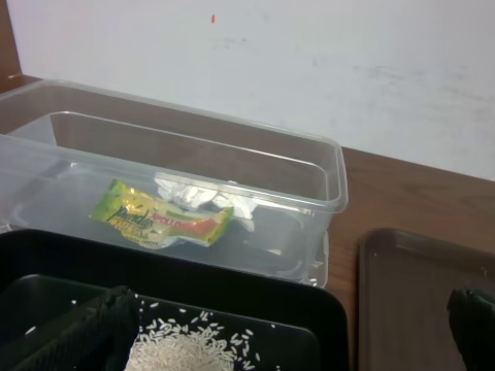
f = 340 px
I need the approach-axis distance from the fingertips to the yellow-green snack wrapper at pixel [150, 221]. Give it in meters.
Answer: 0.169
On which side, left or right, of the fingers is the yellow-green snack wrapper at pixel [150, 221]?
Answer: left
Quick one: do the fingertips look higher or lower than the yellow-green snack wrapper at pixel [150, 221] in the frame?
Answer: lower
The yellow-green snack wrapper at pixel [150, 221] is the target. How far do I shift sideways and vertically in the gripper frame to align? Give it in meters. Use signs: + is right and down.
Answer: -0.121, 0.078
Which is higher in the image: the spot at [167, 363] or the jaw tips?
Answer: the jaw tips
